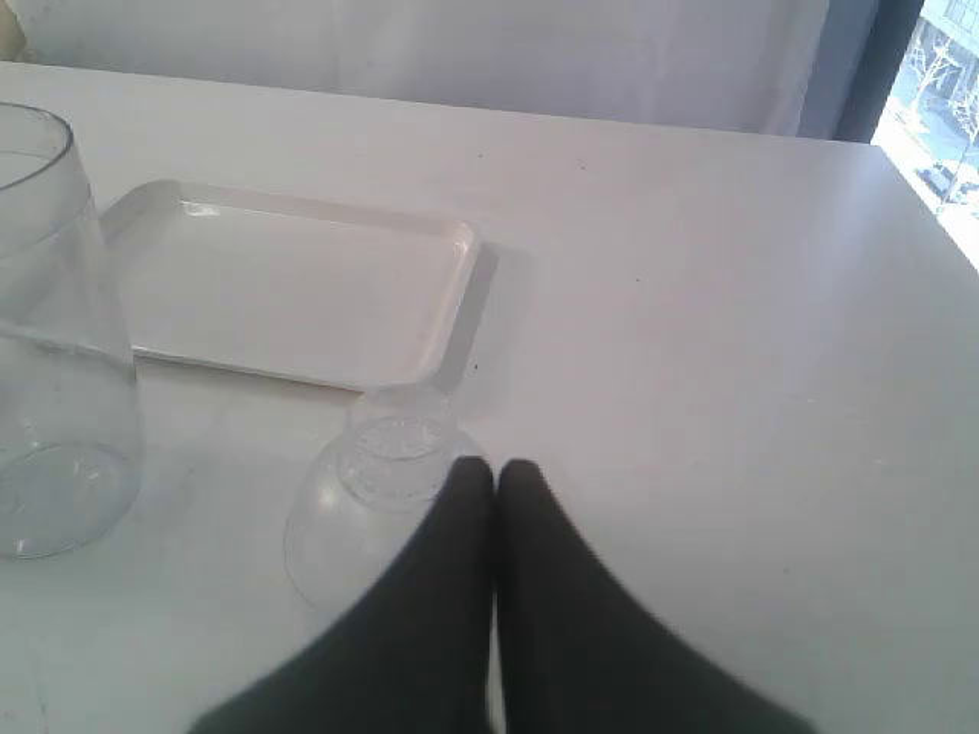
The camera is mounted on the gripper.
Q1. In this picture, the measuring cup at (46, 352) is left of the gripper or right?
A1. left

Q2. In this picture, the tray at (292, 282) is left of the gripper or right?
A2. left

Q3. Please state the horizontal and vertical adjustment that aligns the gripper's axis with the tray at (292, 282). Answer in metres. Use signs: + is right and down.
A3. [-0.117, 0.057]

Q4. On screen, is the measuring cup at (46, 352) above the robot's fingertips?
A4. yes

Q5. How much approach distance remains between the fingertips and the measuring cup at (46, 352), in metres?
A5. 0.145

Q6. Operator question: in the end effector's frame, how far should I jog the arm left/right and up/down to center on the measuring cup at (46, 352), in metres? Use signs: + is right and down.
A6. [-0.152, 0.023]

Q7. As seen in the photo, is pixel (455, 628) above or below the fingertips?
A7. below

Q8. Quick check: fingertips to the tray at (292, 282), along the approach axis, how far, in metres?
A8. 0.346

